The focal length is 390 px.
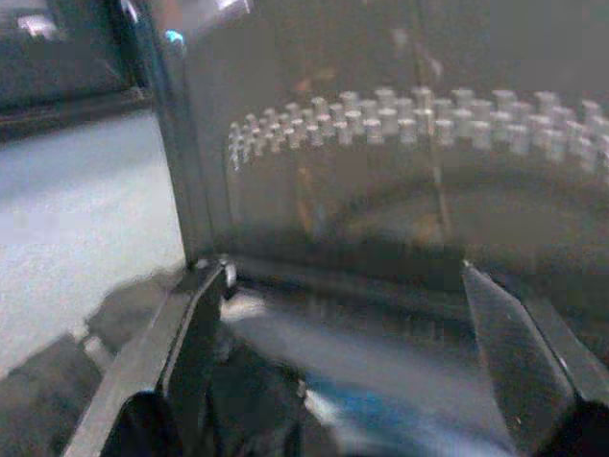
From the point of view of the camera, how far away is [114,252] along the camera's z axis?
509 millimetres

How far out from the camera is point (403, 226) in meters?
0.251

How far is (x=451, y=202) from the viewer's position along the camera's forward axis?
0.228m

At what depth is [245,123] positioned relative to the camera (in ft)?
0.975

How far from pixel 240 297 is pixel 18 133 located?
0.306 m

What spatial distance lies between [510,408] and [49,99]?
0.499 metres

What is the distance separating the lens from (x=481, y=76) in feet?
0.652

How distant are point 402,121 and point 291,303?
0.548 feet

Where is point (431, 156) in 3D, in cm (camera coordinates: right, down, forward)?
(7.4, -4.2, 22.5)

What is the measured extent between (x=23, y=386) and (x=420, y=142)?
326mm

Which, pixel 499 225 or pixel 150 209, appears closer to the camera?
pixel 499 225

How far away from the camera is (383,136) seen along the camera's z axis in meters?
0.238

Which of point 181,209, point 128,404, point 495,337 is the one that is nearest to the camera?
point 128,404

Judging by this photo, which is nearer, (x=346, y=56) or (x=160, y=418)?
(x=160, y=418)

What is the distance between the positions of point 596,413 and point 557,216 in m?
0.167

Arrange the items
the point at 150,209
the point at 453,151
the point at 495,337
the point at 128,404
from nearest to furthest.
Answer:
1. the point at 128,404
2. the point at 495,337
3. the point at 453,151
4. the point at 150,209

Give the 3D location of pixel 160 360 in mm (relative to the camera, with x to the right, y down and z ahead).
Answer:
(-26, 24, 71)

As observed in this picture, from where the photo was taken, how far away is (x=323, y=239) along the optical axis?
0.956ft

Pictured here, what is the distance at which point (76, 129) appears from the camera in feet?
1.523

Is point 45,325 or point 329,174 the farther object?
point 45,325

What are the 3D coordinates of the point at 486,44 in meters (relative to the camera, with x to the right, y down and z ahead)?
(0.092, -0.093, 0.194)

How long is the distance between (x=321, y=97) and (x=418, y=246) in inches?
4.56

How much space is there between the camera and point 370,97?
0.235 meters
